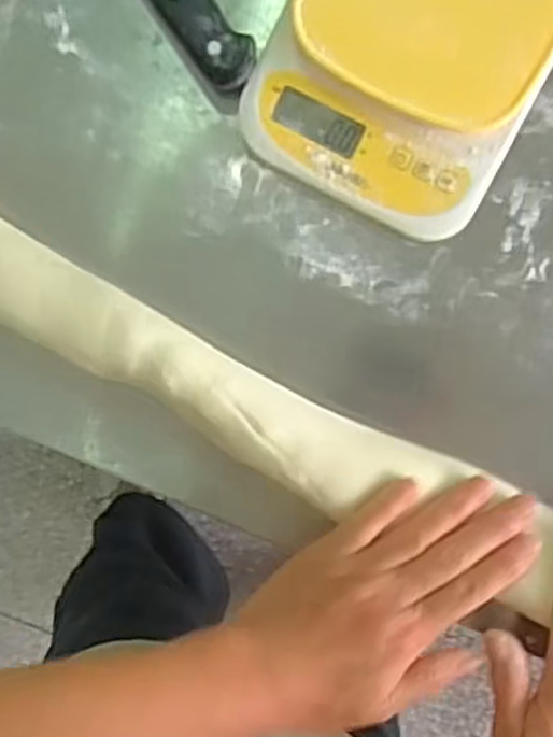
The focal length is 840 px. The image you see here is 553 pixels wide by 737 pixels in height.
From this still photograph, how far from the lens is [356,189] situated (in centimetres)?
49.1

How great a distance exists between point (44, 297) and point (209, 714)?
9.36 inches

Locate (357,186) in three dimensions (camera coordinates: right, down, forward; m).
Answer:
(0.047, -0.104, 0.490)

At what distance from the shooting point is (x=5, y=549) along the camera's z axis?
51.94 inches

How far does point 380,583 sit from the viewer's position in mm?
452

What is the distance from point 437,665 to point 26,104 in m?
0.41

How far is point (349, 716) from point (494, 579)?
0.11 meters

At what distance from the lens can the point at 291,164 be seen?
19.50 inches

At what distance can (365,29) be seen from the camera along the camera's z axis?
46.7 centimetres

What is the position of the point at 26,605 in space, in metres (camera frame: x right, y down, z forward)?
(-0.396, 0.377, 1.335)

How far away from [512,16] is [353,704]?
376 mm

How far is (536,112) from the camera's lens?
0.49m

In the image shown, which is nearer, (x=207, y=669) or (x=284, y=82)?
(x=207, y=669)

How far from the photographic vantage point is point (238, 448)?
1.513 ft

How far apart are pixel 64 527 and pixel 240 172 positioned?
3.078 ft

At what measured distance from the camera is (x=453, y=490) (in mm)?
456

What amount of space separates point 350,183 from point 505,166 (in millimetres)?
91

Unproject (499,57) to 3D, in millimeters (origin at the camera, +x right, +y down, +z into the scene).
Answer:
(120, -166, 459)

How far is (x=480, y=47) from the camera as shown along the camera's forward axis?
461mm

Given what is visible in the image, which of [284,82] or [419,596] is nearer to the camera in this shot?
[419,596]

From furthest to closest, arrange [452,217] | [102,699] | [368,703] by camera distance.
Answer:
[452,217] → [368,703] → [102,699]

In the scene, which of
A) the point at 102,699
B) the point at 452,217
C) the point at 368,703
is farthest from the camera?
the point at 452,217

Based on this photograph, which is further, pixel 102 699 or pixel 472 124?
pixel 472 124
